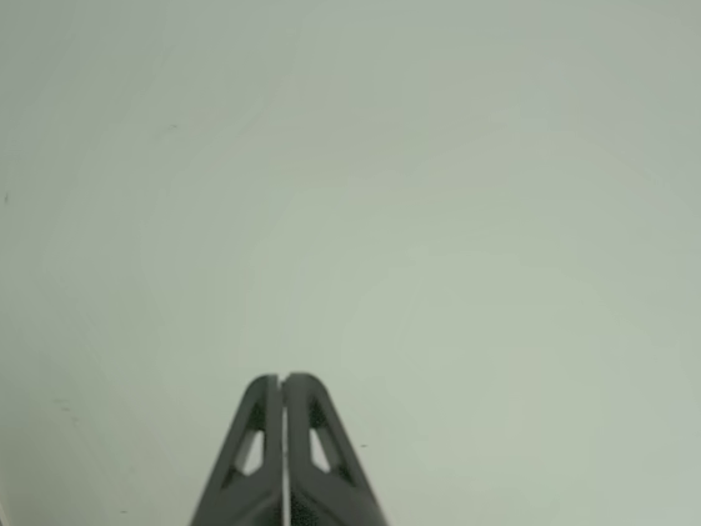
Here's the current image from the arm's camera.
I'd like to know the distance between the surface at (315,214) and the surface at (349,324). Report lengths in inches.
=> 5.5 inches
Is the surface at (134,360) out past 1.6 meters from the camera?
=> Nope
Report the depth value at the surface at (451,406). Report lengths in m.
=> 0.771 meters
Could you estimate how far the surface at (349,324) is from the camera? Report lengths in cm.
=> 70.9 centimeters
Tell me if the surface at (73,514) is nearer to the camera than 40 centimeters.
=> Nope
